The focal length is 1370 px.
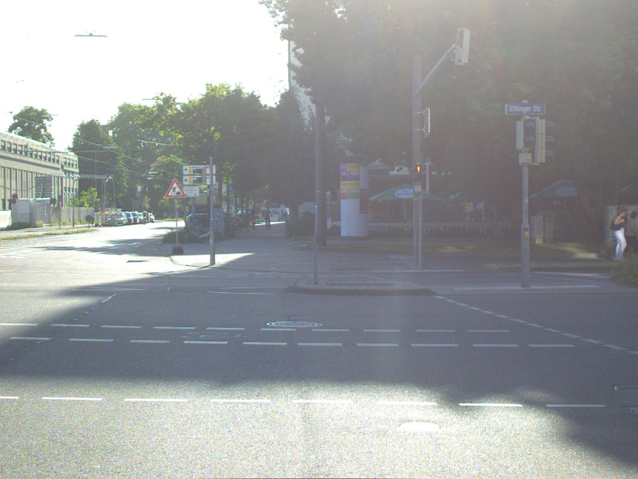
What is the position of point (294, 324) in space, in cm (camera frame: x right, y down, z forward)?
(-34, 118, 1915)

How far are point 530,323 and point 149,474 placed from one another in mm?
11837

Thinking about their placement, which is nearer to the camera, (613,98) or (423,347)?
(423,347)

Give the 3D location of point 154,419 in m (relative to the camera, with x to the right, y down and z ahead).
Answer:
(-1.27, 1.37, 10.51)

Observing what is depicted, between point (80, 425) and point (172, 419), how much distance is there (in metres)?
0.74

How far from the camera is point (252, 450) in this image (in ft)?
29.9

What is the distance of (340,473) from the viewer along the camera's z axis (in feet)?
27.3

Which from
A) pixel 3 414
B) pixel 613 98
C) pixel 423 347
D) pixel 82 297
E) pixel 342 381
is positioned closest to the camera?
pixel 3 414

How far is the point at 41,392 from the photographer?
11824mm

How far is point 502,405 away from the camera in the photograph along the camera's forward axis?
11.6 m

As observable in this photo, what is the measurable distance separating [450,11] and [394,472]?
46.9 m

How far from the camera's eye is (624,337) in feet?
57.8

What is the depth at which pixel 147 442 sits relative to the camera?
938 cm

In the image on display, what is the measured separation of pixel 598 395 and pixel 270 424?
3506mm

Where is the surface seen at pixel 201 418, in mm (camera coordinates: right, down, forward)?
(-910, 1371, 10540)

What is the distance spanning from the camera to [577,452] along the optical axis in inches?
371

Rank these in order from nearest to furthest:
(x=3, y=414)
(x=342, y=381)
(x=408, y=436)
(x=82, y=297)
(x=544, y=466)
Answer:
(x=544, y=466) < (x=408, y=436) < (x=3, y=414) < (x=342, y=381) < (x=82, y=297)

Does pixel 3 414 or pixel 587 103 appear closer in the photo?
pixel 3 414

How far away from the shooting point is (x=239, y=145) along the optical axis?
76.5m

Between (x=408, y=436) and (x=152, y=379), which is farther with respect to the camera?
(x=152, y=379)

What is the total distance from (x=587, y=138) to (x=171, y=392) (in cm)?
3281

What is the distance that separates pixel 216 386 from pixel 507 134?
32.2 metres

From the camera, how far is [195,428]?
1008 cm
